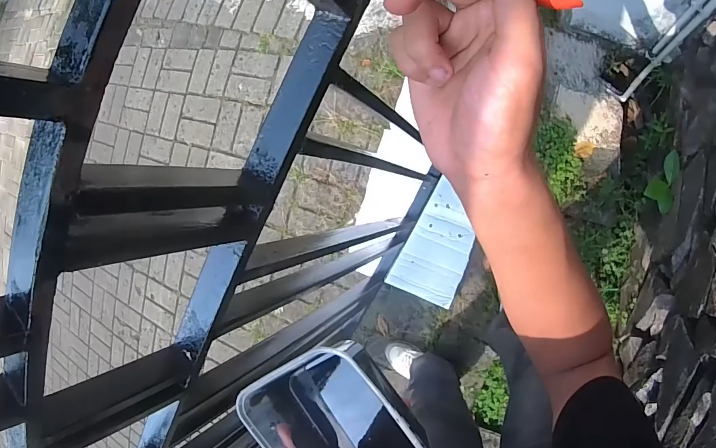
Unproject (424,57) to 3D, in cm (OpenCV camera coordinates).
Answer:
(3.4, -7.9, 18.6)

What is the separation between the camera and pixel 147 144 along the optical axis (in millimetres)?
1710

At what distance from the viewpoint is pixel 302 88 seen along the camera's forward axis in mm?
330

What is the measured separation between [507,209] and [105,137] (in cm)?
216.3

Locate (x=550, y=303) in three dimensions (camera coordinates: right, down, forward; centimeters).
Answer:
(13.7, 5.3, 26.7)

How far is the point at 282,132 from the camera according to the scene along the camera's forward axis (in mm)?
338

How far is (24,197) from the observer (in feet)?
0.526

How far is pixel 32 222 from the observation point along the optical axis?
0.158m

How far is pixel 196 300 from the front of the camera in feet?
1.222

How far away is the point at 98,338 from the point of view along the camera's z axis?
1.930 meters

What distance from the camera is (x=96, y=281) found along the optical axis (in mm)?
1875

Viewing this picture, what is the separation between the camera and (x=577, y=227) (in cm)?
117.7

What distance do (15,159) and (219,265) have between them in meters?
2.996

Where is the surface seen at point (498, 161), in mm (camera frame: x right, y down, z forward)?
(67, -30, 189)

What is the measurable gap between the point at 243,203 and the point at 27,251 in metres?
0.205

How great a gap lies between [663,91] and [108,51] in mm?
1528
